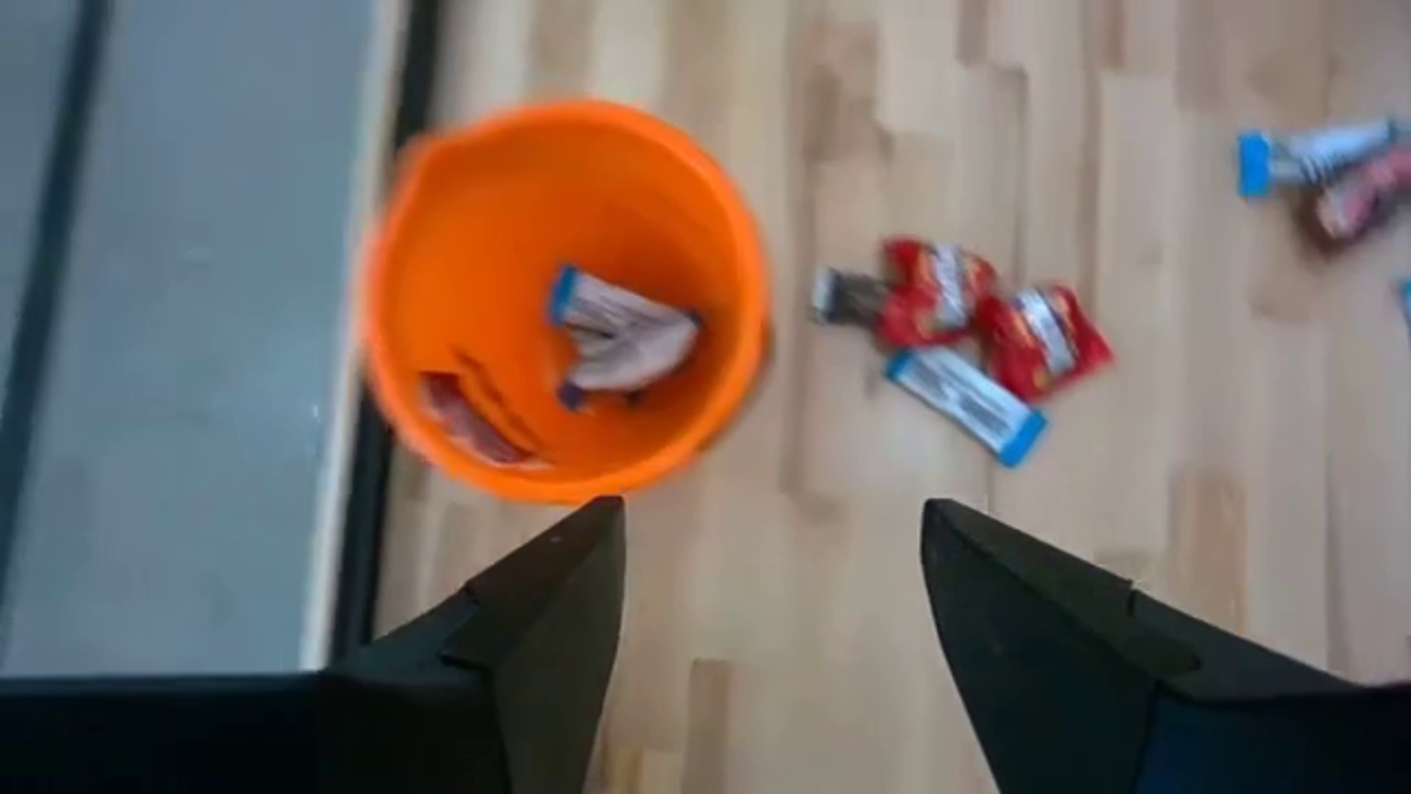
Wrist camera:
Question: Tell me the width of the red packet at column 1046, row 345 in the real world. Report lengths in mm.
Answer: About 56 millimetres.

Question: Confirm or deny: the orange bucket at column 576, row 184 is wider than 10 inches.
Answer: No.

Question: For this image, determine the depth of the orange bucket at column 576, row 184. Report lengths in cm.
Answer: About 33.3 centimetres.

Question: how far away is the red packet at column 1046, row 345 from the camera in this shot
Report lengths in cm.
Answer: About 39.1 centimetres.

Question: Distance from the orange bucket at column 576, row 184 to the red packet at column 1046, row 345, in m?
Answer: About 0.263 metres.

